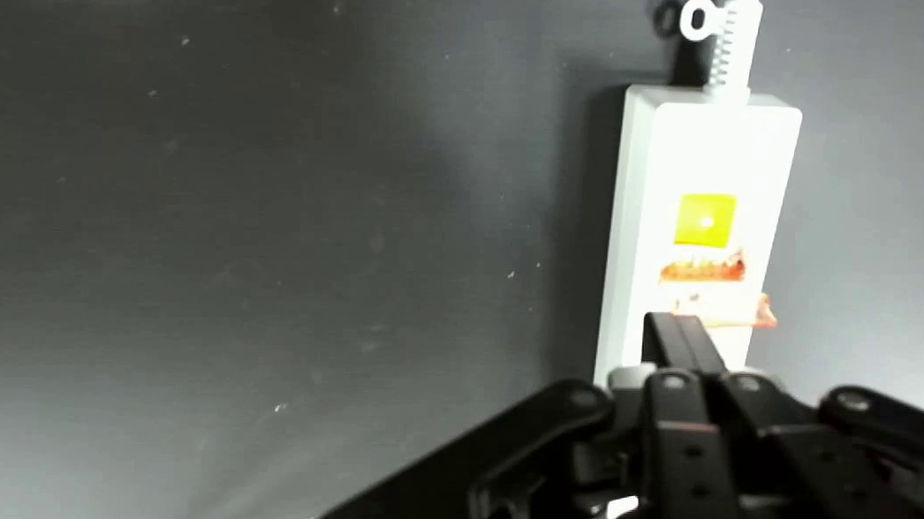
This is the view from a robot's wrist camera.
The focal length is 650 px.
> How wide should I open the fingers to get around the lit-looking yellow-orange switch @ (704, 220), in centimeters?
2.0cm.
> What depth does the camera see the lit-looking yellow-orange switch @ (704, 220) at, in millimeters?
221mm.
